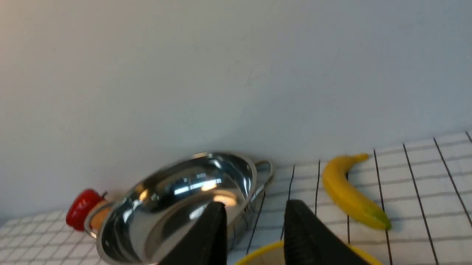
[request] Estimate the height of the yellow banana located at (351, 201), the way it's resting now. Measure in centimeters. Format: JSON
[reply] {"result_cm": 3.2}
